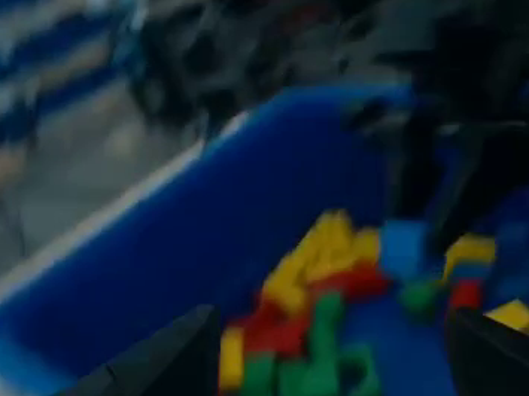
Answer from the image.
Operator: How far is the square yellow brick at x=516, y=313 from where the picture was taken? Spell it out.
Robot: forty-five centimetres
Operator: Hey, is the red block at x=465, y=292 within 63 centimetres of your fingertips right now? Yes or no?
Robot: yes
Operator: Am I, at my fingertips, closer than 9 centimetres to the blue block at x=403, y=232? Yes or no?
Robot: no
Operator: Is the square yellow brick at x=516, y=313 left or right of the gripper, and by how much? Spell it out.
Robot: nineteen centimetres right
